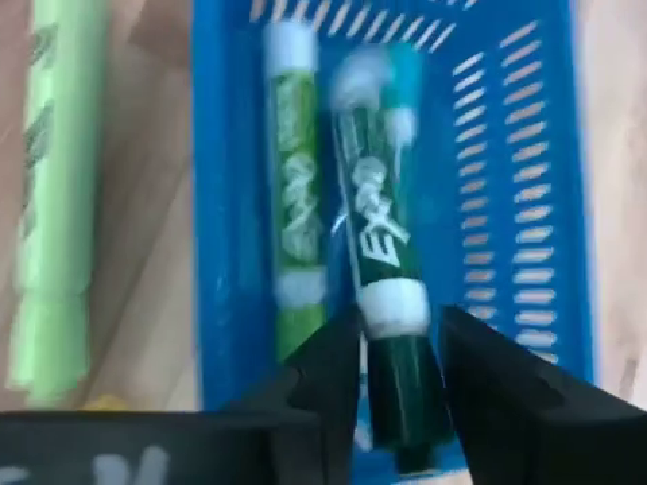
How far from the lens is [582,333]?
126mm

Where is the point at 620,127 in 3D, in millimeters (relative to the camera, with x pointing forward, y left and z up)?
(216, -156, 61)

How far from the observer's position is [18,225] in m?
0.136

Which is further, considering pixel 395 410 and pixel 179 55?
pixel 179 55

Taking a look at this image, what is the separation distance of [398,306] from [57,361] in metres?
0.093

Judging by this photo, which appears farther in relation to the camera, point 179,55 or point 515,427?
point 179,55

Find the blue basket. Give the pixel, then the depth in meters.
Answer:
(518, 202), 0.150 meters

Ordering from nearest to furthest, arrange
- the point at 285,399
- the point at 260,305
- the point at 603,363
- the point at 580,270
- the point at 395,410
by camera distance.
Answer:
the point at 285,399 < the point at 395,410 < the point at 580,270 < the point at 260,305 < the point at 603,363

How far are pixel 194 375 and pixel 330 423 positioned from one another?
0.095 metres

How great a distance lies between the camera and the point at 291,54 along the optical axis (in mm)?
141

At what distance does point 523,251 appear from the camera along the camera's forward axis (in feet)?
0.481

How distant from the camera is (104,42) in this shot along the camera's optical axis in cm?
14.0

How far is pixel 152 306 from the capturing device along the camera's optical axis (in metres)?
0.145

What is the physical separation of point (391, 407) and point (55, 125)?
0.376ft

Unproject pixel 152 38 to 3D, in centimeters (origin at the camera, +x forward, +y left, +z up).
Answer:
(15.1, 5.6, 6.8)

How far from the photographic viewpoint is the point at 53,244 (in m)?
0.123

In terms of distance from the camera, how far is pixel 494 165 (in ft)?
0.525

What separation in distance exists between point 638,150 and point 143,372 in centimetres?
25.4
